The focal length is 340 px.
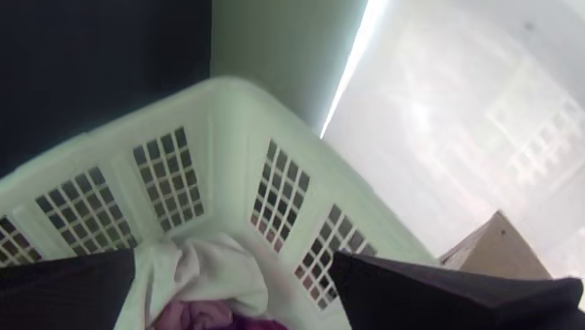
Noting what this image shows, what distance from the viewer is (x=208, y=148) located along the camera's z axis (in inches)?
19.55

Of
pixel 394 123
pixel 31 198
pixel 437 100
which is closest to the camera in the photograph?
pixel 31 198

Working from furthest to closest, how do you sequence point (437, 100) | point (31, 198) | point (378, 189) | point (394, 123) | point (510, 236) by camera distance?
point (378, 189) > point (394, 123) > point (437, 100) > point (510, 236) > point (31, 198)

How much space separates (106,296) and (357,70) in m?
0.688

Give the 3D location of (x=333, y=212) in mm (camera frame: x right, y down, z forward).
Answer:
(49, 56, 398)

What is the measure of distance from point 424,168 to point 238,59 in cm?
69.9

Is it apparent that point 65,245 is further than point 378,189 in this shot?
No

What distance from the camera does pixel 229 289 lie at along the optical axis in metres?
0.426

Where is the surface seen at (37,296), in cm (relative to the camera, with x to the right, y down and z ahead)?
(-4.9, 2.6, 4.9)

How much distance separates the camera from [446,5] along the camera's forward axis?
0.465 meters

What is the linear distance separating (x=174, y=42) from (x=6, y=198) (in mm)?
870

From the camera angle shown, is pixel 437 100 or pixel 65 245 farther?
pixel 437 100

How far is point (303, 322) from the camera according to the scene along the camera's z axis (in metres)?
0.466

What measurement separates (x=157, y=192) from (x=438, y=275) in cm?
47.8

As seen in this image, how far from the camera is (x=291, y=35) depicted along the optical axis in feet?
2.647

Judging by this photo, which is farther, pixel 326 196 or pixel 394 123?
pixel 394 123

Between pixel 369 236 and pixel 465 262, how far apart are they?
128mm

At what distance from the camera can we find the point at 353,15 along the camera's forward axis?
63.0cm

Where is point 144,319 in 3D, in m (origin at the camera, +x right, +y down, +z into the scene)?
(-0.173, 0.189, 0.349)

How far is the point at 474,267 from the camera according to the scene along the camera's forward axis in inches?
13.77

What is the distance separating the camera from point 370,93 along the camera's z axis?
0.693 meters

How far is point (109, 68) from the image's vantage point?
919 mm

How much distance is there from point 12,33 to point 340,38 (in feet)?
2.685
